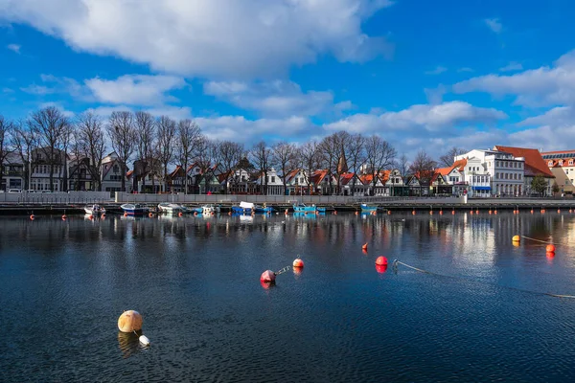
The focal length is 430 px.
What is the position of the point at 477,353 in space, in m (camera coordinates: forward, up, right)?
(13.55, -5.17, 6.06)

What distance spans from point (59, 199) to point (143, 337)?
2710 inches

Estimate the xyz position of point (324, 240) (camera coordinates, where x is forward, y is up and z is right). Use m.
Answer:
(39.94, -4.63, 3.46)

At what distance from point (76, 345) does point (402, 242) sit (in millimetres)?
30682

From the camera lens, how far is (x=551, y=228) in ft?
183

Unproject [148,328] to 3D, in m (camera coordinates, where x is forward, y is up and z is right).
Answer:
(15.40, -4.98, -5.05)

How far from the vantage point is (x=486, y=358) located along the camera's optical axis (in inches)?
521

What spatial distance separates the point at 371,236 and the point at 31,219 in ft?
152

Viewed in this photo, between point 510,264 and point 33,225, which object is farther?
point 33,225

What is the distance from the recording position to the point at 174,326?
1561 cm

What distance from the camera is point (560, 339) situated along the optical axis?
14.7 metres

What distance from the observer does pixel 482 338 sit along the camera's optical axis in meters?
14.8

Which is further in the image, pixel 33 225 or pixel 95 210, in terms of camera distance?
pixel 95 210

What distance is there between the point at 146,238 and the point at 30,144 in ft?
172

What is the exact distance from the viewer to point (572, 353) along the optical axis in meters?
13.5

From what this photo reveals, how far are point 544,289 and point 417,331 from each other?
1007 centimetres

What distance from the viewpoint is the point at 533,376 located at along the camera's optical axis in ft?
39.7

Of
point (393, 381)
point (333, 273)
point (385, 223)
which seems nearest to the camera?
point (393, 381)

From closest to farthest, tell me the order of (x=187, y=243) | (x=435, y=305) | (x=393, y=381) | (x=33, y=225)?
1. (x=393, y=381)
2. (x=435, y=305)
3. (x=187, y=243)
4. (x=33, y=225)

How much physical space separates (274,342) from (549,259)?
24.8m

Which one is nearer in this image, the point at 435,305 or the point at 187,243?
the point at 435,305

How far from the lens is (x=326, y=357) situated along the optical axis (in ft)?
43.3

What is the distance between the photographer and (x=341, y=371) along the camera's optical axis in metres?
12.2
